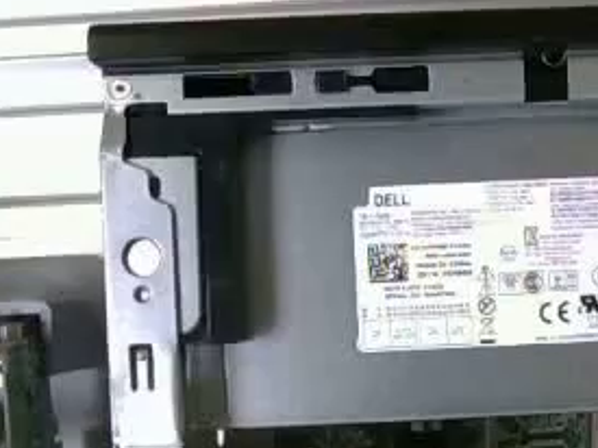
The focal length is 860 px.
Would you say pixel column 346, row 294 lies more than 34 centimetres from where the camera is? Reply YES or NO.
NO

Pixel column 505, row 283 is how far from the camera? Reply in plain English.
By my estimate, pixel column 505, row 283 is 21.8 centimetres from the camera.

Find the distance between pixel column 355, row 257 and the camera. Reply in plain English.
The depth of pixel column 355, row 257 is 22.2 centimetres.

Okay, pixel column 53, row 246 versus pixel column 575, row 98: which one's closer to the camera? Reply in plain English.
In the depth comparison of pixel column 53, row 246 and pixel column 575, row 98, the closer one is pixel column 575, row 98.

Estimate the distance that separates pixel column 575, row 98 and pixel column 346, row 294. Reply in plain English.
The distance from pixel column 575, row 98 to pixel column 346, row 294 is 7.5 centimetres.

Tell me how far it is between pixel column 355, row 257 and pixel column 53, row 246. Reply in plain English.
Straight-line distance, pixel column 355, row 257 to pixel column 53, row 246: 20.8 centimetres.

